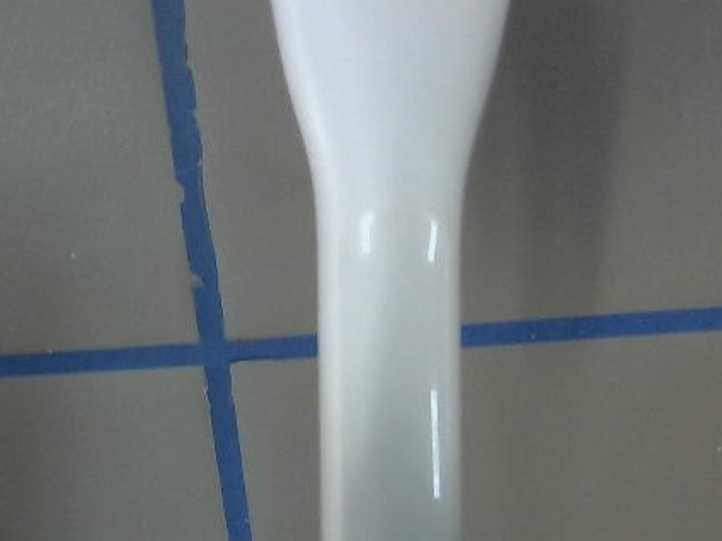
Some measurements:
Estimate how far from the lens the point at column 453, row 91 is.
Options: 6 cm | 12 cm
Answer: 12 cm
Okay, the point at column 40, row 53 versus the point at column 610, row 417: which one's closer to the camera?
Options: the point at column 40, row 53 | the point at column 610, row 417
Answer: the point at column 40, row 53
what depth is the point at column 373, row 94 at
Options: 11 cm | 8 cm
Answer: 11 cm
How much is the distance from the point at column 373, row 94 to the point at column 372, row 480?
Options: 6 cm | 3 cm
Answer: 6 cm
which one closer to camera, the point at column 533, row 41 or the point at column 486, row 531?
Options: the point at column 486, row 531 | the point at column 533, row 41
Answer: the point at column 533, row 41
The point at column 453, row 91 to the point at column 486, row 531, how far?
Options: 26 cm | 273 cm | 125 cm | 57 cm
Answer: 26 cm
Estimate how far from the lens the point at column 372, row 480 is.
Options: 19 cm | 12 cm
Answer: 12 cm
